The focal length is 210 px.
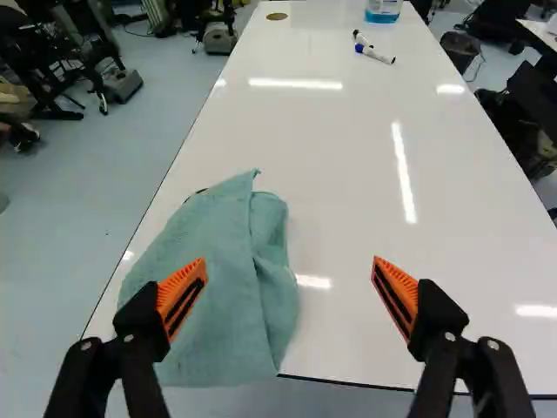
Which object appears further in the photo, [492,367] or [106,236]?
[106,236]

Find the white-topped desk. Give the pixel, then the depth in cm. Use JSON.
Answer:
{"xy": [339, 174], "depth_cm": 34.3}

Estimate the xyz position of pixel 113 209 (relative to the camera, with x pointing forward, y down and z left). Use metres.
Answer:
(1.256, -0.047, 1.058)

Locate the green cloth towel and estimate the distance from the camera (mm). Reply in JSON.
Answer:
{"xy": [228, 288], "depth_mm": 207}

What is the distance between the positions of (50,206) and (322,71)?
181.0 centimetres

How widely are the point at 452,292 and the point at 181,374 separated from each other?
11.72 inches

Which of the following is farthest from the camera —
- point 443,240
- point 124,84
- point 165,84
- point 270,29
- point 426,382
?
point 165,84

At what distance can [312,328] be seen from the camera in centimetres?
22.5

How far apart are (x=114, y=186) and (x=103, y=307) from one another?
146.4 centimetres

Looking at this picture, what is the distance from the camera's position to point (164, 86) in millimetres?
1991

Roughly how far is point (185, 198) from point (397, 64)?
0.612 meters

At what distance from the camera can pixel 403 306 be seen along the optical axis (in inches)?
5.11

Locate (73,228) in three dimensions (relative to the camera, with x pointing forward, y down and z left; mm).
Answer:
(1198, 67, 1257)

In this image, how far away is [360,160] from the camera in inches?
14.09

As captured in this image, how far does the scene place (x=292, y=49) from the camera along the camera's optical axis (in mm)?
590

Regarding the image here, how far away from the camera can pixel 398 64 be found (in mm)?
527

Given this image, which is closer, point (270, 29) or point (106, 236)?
point (270, 29)

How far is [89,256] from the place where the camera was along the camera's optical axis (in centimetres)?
110.3

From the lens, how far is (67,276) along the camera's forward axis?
3.441 ft
